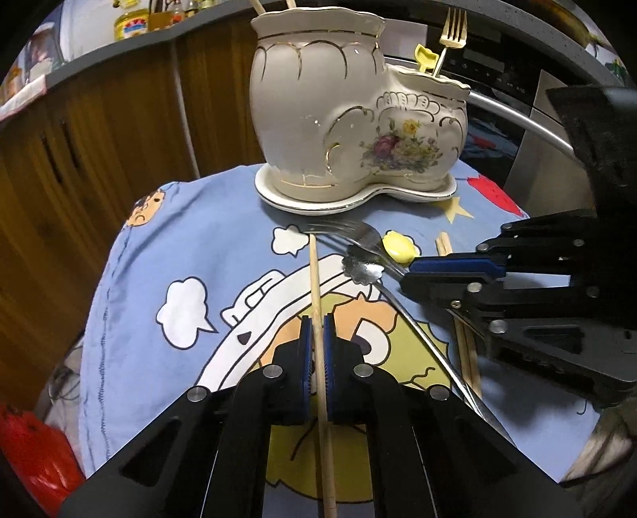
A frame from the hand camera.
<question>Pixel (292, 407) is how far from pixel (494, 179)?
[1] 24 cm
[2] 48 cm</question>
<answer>2</answer>
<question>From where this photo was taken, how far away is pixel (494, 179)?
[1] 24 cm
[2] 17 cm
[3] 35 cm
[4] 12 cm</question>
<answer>3</answer>
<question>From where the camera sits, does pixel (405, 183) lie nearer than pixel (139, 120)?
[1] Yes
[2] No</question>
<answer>1</answer>
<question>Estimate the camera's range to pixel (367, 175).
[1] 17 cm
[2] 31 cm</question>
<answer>1</answer>
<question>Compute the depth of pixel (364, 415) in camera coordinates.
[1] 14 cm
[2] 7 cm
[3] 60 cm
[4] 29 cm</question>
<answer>2</answer>
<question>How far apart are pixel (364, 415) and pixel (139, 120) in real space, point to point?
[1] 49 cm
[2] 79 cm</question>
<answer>2</answer>
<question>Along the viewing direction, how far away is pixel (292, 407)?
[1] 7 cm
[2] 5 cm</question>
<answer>1</answer>
